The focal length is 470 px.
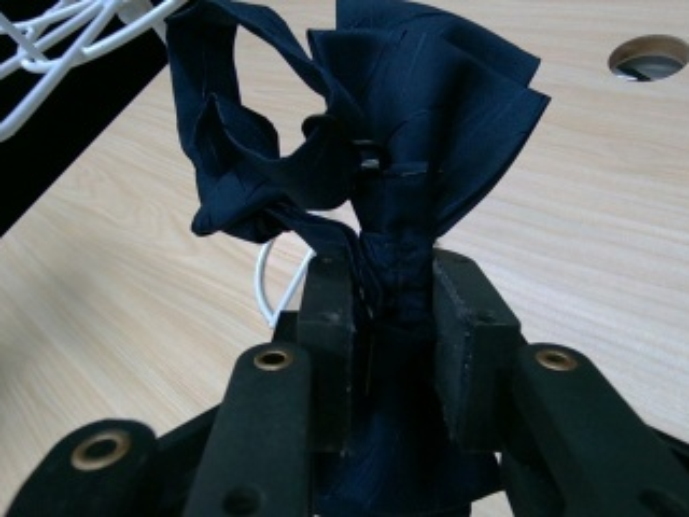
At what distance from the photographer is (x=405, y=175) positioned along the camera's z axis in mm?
90

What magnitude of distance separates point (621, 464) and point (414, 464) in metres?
0.04

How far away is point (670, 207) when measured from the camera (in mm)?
264

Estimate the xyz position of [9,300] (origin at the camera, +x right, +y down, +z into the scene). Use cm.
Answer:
(-34.1, 4.3, 47.6)

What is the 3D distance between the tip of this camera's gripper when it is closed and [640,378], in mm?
184

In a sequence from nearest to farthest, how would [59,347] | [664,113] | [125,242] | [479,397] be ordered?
[479,397] → [664,113] → [59,347] → [125,242]

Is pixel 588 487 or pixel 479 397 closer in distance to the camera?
pixel 588 487

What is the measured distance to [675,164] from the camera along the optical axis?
0.28 metres

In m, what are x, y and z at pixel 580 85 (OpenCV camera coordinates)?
(0.171, -0.126, 0.337)

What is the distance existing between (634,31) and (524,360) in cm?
37.8

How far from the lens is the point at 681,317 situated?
233 millimetres

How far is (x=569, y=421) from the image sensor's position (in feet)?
0.19

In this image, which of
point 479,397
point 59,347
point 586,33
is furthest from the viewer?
point 59,347

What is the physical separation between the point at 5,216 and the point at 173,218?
16.65 inches

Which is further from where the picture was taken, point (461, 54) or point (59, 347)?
point (59, 347)

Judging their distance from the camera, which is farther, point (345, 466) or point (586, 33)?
point (586, 33)

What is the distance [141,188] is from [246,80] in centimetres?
16.5

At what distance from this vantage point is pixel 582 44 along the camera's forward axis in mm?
356

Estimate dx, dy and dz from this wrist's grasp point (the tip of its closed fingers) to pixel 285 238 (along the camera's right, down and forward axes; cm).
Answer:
(-5.6, -2.2, 25.3)

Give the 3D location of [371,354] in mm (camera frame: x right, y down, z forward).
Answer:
(5, 19, 91)

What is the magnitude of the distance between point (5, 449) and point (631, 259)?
0.47m

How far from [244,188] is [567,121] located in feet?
0.96

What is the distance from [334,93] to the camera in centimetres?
8.7

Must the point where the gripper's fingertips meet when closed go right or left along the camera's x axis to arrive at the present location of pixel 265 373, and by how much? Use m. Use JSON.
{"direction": "left", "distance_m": 0.021}

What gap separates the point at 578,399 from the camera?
62 millimetres

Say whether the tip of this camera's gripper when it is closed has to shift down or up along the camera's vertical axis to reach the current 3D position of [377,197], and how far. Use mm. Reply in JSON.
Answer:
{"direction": "up", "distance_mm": 18}

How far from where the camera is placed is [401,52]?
9.2 centimetres
